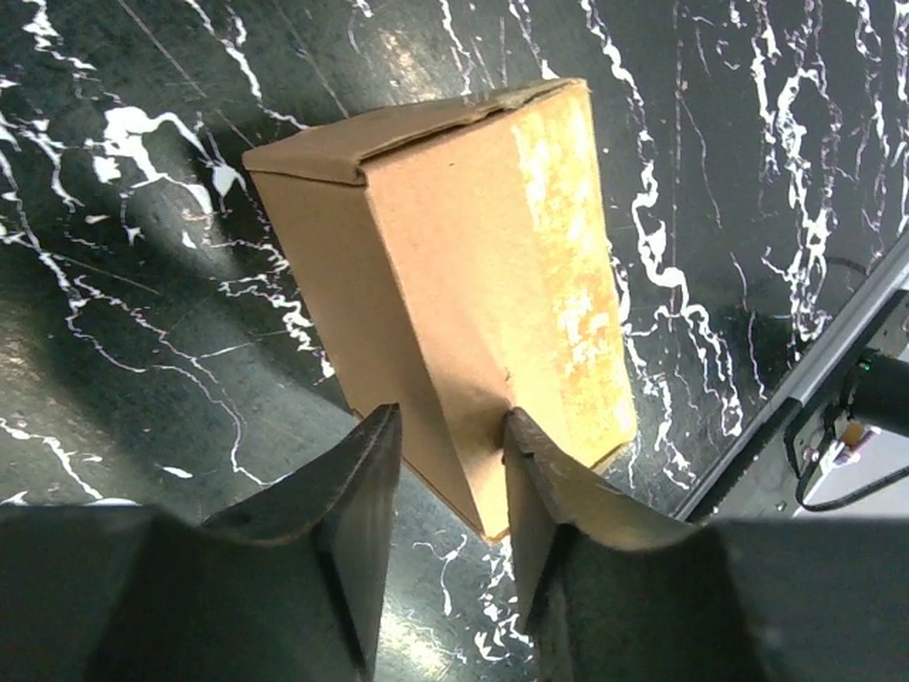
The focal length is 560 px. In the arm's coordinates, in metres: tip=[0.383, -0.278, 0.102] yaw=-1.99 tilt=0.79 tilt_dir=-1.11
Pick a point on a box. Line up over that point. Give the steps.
Box: pixel (469, 272)
Spot straight below the gripper: (449, 418)
Error right in the image ≈ -0.003 m
Error up in the image ≈ 0.041 m
Image right, in the arm's axes = (cos(yaw), sin(yaw)) = (cos(-1.99), sin(-1.99)) = (-0.407, -0.913)
Image up, in the arm's axes = (-sin(yaw), cos(yaw)) = (0.913, -0.407)
Move = error right × image right + error up × image up = -0.003 × (-0.407, -0.913) + 0.041 × (0.913, -0.407) = (0.039, -0.014) m
New position = tip + move = (0.383, -0.278) + (0.039, -0.014) = (0.422, -0.292) m
Length of the move = √(0.039² + (-0.014)²) = 0.041 m
Lined up to begin with (within 0.02 m)? 0.041 ≥ 0.02, so no
